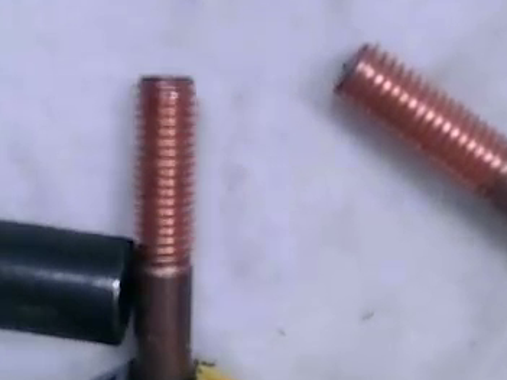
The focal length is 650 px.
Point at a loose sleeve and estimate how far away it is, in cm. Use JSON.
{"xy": [15, 275], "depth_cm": 10.1}
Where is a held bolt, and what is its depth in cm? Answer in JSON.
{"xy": [163, 298], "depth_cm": 10.7}
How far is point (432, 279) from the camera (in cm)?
11.4
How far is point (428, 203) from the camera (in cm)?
10.9
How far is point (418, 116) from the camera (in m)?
0.095
